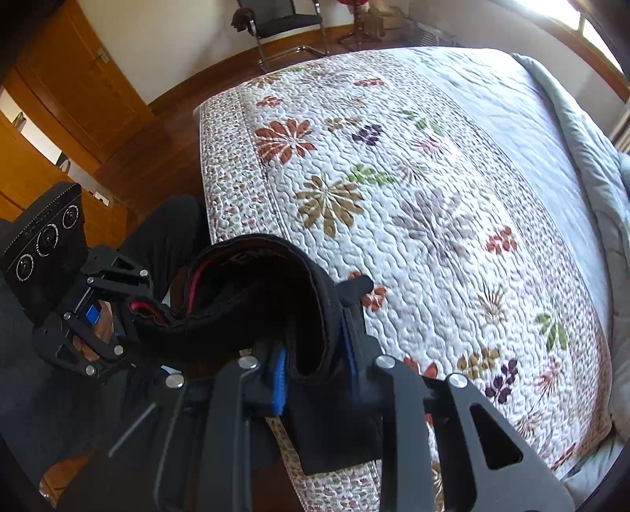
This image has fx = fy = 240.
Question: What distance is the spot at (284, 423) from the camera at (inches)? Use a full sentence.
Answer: The camera sees the spot at (284, 423) at a depth of 13 inches.

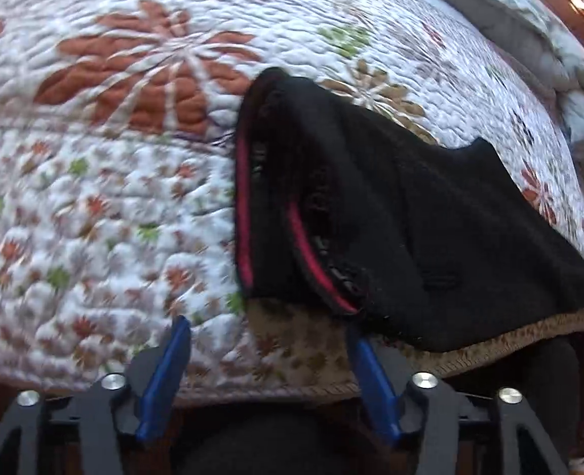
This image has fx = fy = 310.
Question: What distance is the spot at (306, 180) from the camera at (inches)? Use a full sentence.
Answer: The camera sees the spot at (306, 180) at a depth of 6 inches.

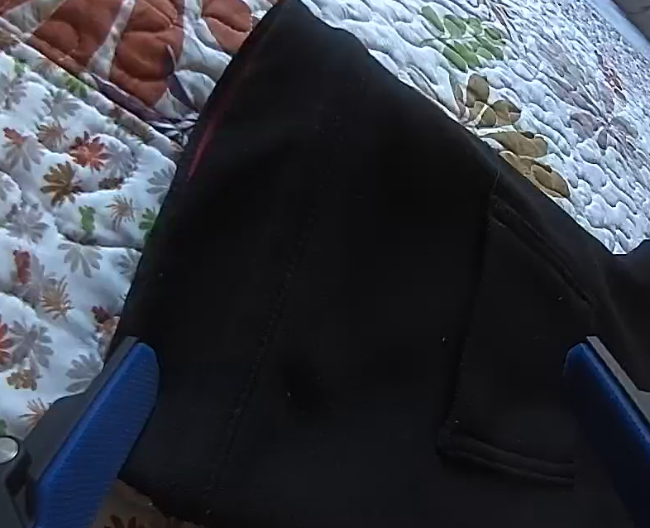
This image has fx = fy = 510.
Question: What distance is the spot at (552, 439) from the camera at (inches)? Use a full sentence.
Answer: The camera sees the spot at (552, 439) at a depth of 7 inches.

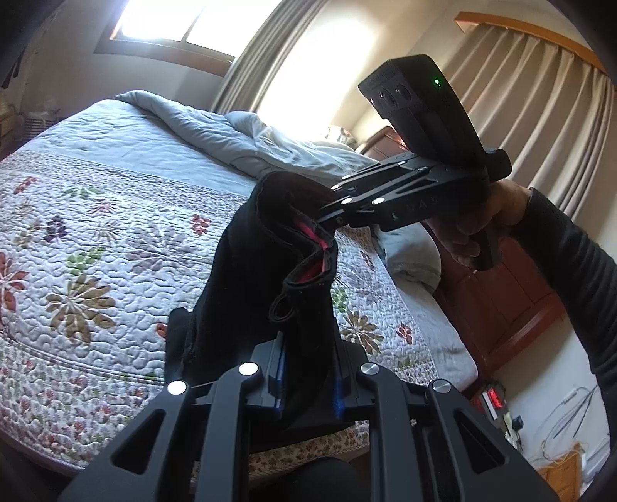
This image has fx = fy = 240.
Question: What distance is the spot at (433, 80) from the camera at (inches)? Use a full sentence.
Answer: The camera sees the spot at (433, 80) at a depth of 4 inches.

